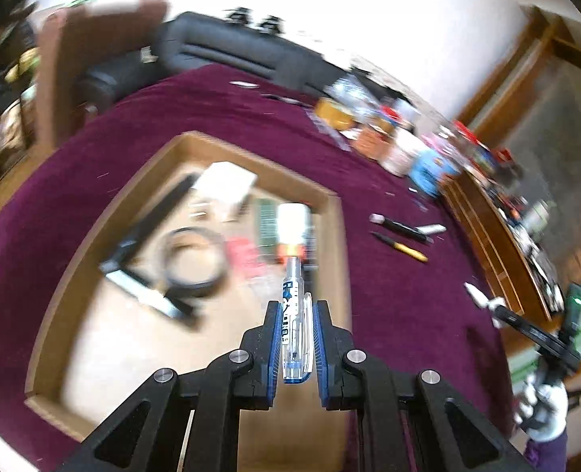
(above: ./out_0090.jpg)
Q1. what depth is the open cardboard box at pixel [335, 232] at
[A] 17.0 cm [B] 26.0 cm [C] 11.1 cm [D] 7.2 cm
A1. [B]

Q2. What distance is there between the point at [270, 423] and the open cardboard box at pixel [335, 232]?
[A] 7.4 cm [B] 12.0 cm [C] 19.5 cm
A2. [C]

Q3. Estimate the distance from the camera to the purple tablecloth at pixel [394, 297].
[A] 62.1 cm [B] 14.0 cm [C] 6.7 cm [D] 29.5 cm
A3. [D]

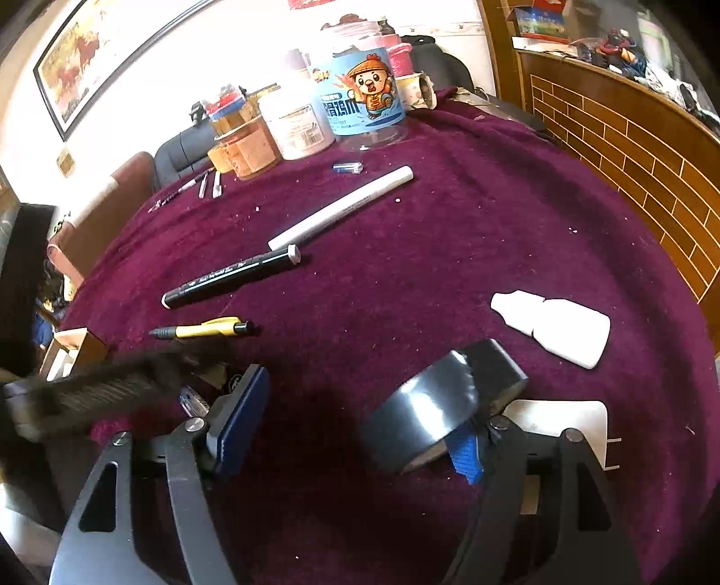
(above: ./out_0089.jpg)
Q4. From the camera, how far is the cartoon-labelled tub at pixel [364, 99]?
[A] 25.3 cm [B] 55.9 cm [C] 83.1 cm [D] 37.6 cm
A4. [A]

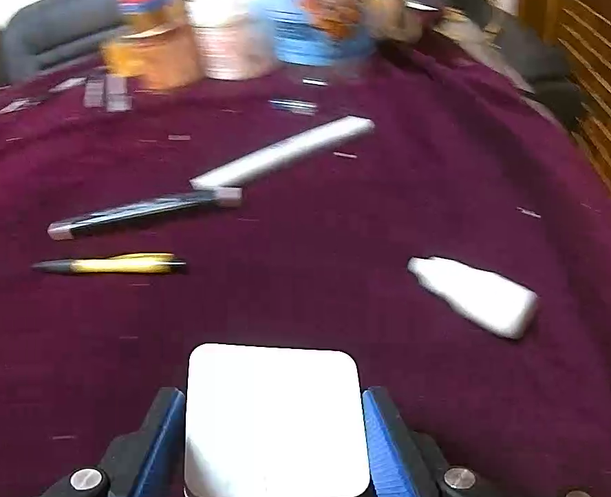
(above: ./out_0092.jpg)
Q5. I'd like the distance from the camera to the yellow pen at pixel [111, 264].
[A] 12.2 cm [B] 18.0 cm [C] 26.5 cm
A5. [C]

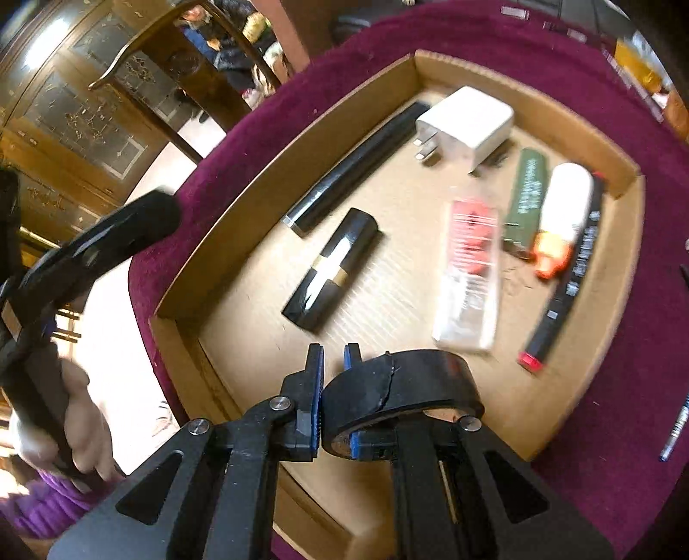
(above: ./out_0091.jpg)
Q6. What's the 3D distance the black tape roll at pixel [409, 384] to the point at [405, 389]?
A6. 0.2 cm

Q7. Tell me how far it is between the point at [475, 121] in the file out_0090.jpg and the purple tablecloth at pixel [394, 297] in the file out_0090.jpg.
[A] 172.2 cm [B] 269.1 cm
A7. [A]

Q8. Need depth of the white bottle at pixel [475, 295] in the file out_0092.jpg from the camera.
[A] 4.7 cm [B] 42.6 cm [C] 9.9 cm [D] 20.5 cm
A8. [D]

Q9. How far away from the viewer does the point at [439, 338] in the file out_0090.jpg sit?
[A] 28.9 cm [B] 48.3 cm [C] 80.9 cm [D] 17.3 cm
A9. [A]

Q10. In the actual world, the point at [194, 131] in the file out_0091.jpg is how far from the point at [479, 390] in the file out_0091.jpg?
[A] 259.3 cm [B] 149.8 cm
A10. [A]

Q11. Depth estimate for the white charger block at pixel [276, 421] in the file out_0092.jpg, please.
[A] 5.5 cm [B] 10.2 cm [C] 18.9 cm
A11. [B]

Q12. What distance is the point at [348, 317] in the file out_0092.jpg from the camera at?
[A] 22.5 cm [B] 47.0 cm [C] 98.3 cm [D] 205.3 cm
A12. [A]

